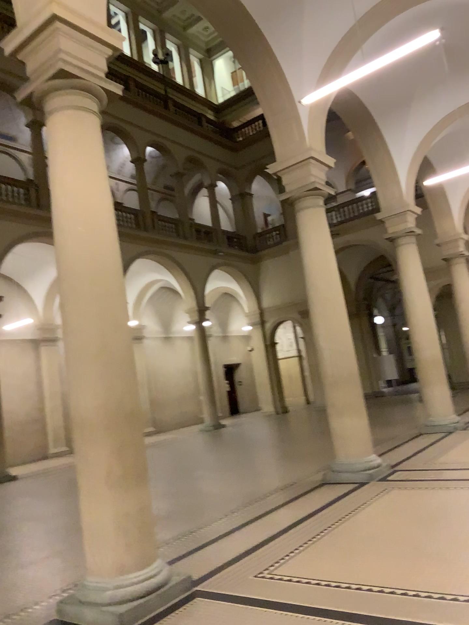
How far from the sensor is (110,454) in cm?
385

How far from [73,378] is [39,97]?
2.39 meters

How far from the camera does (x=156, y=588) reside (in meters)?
3.80

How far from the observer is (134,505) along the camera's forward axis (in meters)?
3.84

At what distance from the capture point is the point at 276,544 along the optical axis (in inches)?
181

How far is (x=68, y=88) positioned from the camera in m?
4.36

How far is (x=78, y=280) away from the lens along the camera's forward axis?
403cm

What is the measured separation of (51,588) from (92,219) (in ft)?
9.96

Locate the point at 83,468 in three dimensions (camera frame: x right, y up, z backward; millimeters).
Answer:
(-1118, -1213, -3873)

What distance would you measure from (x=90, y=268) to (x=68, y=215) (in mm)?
491

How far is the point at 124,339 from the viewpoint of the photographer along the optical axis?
411 cm

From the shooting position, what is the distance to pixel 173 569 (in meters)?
4.27

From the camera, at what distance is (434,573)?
11.7 feet

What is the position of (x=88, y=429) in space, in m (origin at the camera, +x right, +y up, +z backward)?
(-1.09, -0.93, -3.89)

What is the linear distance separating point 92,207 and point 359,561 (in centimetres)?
345

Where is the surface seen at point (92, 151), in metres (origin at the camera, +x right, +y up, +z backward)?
(-1.15, 1.27, -4.28)

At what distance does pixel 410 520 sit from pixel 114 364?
3.04m
